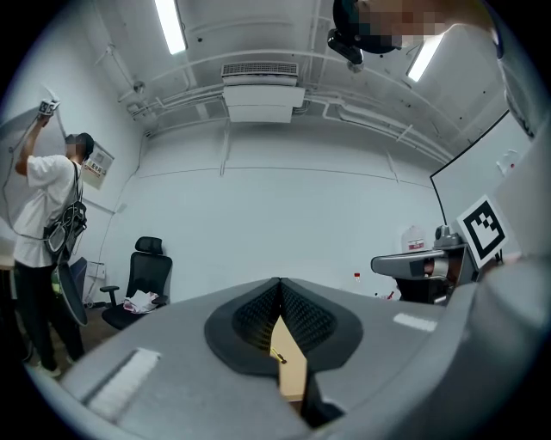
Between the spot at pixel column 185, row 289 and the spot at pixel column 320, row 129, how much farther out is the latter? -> 0.71 meters
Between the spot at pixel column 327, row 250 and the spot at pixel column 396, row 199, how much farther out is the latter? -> 0.24 meters
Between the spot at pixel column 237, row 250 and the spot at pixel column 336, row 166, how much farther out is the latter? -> 0.35 meters
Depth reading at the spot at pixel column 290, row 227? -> 1.28 meters
